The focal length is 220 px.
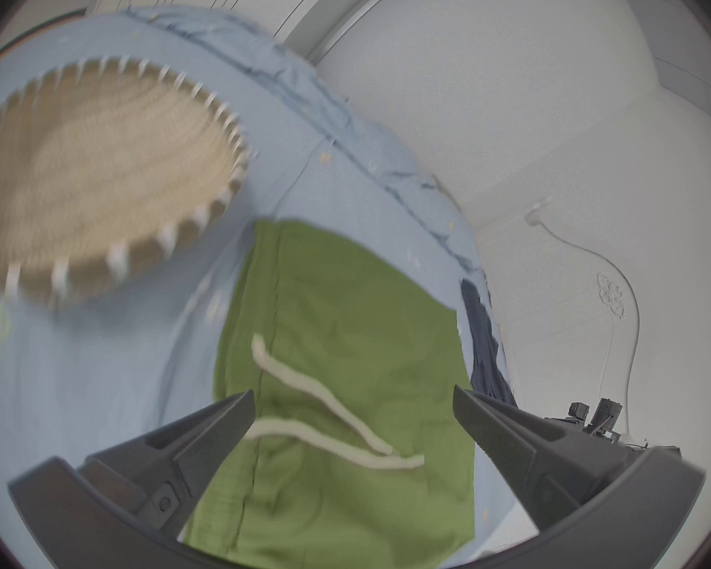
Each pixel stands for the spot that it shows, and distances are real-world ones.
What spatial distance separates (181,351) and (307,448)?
121 millimetres

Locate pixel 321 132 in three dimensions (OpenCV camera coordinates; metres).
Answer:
(-0.085, -0.375, 0.466)

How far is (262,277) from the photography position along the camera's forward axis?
18.0cm

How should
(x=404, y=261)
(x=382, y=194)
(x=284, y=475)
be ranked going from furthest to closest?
1. (x=382, y=194)
2. (x=404, y=261)
3. (x=284, y=475)

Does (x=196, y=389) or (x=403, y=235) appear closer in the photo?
(x=196, y=389)

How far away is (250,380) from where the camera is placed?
0.137m

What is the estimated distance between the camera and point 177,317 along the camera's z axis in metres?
0.135

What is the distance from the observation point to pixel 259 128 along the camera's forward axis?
1.005 feet

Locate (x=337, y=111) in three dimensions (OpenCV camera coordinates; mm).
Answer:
(-47, -461, 484)

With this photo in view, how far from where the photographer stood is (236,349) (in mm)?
139

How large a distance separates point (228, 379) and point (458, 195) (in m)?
1.929

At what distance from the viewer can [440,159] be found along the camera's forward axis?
140.8cm

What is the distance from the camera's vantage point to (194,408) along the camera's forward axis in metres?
0.120

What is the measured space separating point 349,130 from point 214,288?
1.787 feet

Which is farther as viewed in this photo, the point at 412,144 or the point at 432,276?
the point at 412,144

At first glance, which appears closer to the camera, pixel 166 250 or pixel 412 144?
pixel 166 250

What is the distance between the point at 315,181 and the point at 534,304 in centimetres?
107.6

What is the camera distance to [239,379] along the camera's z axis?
0.131 metres

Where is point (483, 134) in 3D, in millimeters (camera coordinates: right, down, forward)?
(910, -1070, 1216)

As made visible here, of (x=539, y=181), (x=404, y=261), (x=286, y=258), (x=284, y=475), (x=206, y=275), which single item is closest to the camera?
(x=284, y=475)

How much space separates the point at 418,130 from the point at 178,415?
1.737 m

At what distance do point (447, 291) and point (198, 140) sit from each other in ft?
2.034

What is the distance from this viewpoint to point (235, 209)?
214mm
